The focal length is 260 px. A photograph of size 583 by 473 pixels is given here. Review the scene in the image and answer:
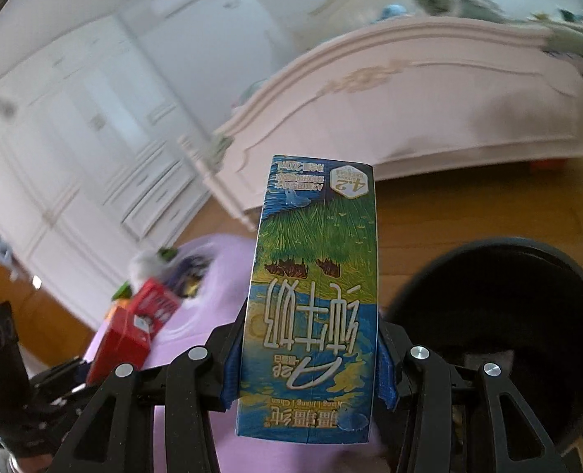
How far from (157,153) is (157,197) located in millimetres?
443

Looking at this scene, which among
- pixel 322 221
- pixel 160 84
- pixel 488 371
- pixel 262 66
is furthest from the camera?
pixel 262 66

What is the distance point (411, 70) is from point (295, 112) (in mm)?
452

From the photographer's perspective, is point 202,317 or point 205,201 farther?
point 205,201

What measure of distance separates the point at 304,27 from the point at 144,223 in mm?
2600

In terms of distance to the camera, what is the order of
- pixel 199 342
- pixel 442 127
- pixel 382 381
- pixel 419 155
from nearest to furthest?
pixel 382 381 → pixel 199 342 → pixel 442 127 → pixel 419 155

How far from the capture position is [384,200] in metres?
1.101

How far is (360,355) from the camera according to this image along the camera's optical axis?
8.7 cm

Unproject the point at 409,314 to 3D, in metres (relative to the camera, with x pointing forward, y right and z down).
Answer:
(0.293, 0.151, 0.100)

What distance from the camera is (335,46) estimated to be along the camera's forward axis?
61.4cm

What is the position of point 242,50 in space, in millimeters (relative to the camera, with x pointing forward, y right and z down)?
(2273, -574, -2092)

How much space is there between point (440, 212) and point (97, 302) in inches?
93.67

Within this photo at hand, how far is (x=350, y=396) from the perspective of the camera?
8.2 centimetres

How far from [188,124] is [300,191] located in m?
2.826

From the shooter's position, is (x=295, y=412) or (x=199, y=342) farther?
(x=199, y=342)

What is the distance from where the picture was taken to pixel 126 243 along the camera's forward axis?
1876 mm

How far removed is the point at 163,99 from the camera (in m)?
2.172

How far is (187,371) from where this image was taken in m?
0.068

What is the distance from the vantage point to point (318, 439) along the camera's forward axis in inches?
2.88

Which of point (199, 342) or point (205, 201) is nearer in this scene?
point (199, 342)

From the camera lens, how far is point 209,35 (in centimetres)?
206.9

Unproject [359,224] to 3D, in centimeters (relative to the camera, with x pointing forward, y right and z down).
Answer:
(10.7, 2.9, -0.5)

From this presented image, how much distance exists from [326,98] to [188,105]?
228.1cm
